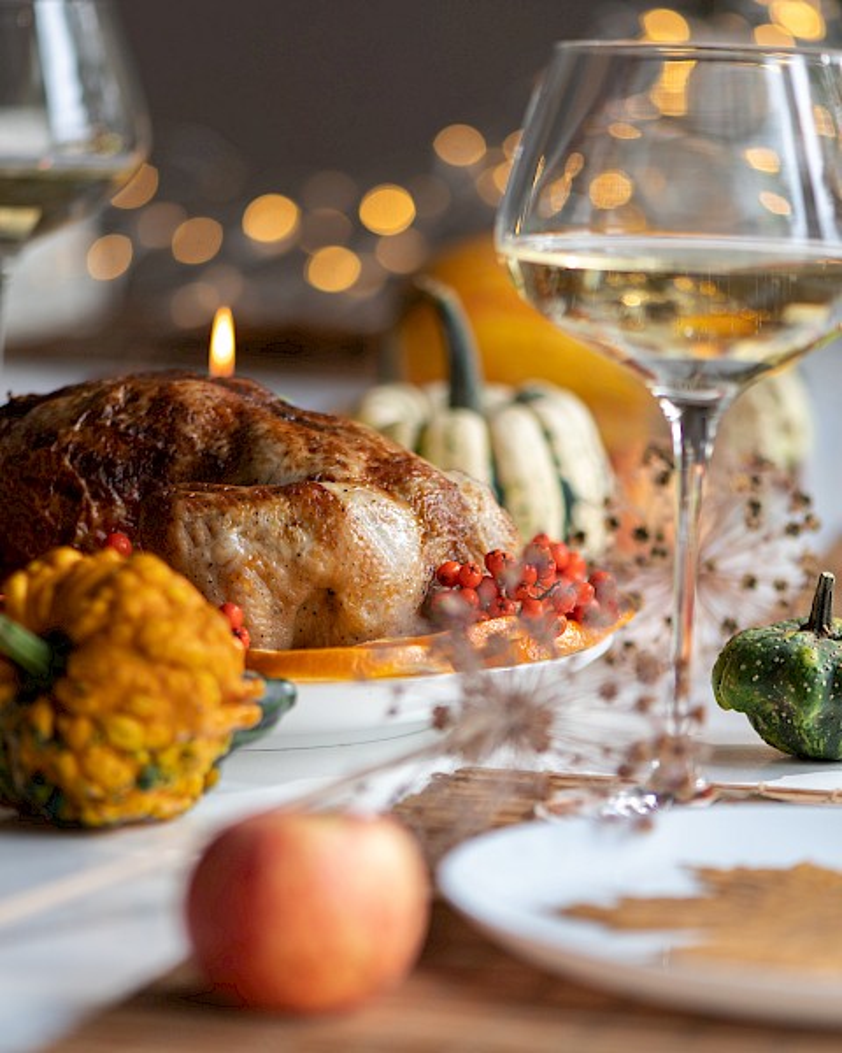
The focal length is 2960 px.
breadth of the red apple:
65 mm
the white and green striped gourd at (502, 436) → the white ceramic plate at (392, 704) length:
554 mm
real length of the wine glass stem at (686, 537):
111 mm
